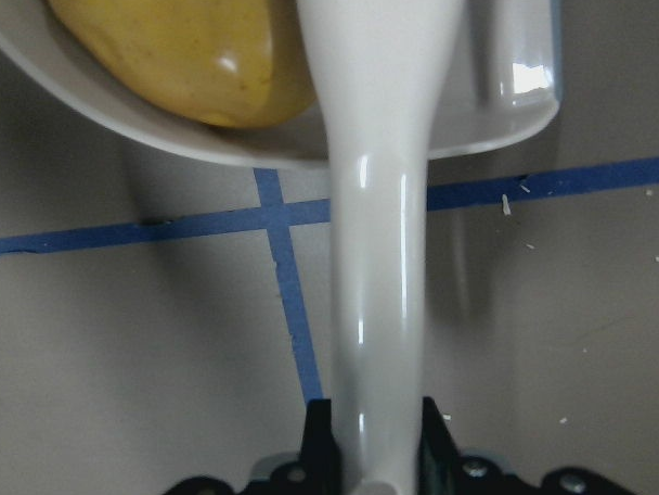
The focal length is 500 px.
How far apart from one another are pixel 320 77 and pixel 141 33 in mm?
55

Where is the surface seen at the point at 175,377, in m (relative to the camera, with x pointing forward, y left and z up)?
(0.251, 0.077, -0.065)

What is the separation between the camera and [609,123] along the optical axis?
0.575 ft

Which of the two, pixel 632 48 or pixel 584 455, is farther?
pixel 584 455

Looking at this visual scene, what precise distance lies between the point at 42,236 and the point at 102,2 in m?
0.138

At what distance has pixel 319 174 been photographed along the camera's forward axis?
0.658 feet

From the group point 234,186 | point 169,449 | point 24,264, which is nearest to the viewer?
point 234,186

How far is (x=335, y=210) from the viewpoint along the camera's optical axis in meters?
0.122

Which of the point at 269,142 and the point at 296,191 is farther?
the point at 296,191

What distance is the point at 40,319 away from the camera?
0.253m

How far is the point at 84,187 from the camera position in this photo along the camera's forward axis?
221 mm

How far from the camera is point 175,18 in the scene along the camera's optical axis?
0.433 ft

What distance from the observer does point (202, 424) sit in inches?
10.22

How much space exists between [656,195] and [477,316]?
8.0cm

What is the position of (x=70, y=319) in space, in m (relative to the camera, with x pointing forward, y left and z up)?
(0.249, 0.128, -0.036)

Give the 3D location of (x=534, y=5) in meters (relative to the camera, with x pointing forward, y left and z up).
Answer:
(0.165, -0.068, 0.079)

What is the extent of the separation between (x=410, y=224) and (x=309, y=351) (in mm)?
128

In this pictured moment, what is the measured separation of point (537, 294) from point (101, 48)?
17.8 cm

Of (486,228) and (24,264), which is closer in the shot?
(486,228)

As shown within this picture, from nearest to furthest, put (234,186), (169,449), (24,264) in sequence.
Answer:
(234,186) < (24,264) < (169,449)

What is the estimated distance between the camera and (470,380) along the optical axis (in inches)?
8.75

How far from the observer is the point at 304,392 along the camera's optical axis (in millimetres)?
241

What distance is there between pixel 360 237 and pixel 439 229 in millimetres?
89
